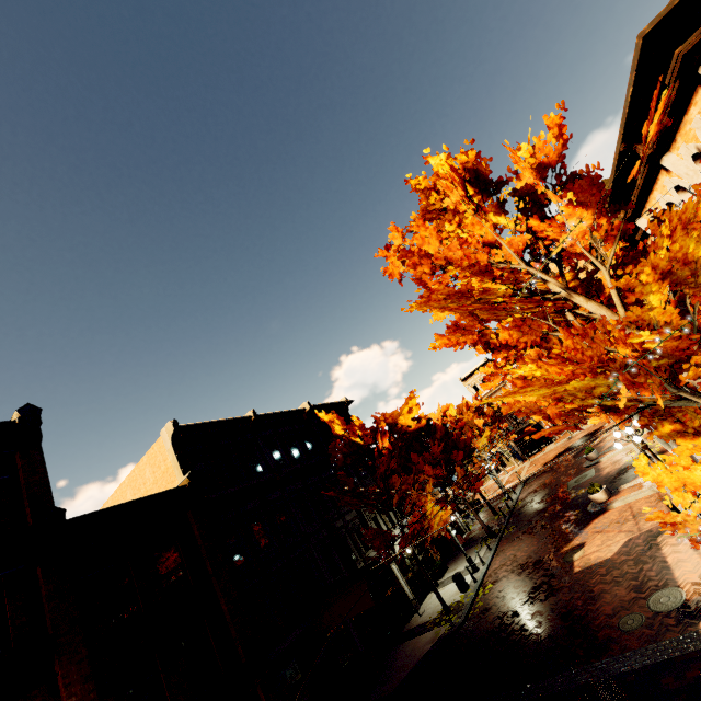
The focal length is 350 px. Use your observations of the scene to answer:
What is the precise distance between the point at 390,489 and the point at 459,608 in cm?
644

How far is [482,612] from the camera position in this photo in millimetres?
15672

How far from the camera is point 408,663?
1535 cm

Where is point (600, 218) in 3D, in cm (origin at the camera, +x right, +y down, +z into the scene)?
(372, -196, 520)

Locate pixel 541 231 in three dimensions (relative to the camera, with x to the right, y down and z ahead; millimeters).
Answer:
(3165, -1968, 5805)

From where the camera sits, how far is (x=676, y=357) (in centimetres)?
441

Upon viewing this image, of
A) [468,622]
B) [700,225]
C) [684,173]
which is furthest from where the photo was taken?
[468,622]

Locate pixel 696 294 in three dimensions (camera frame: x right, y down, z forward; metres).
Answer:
(4.67, -0.76, 4.74)

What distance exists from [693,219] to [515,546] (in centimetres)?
2138

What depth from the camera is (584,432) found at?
40.8 m

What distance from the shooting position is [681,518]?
203 inches

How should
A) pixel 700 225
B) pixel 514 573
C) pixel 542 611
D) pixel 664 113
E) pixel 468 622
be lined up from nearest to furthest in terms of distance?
pixel 700 225 < pixel 664 113 < pixel 542 611 < pixel 468 622 < pixel 514 573

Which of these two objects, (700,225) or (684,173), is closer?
(700,225)

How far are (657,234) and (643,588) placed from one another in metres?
11.6

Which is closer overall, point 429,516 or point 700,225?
point 700,225

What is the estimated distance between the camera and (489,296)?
22.1 feet

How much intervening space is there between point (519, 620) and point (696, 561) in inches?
246

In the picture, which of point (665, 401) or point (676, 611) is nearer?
point (665, 401)

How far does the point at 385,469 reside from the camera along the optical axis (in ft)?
61.5

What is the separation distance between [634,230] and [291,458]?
2058 centimetres

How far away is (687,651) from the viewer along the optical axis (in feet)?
25.8

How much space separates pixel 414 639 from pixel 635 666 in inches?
461

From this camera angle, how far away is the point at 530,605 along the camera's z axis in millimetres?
13742
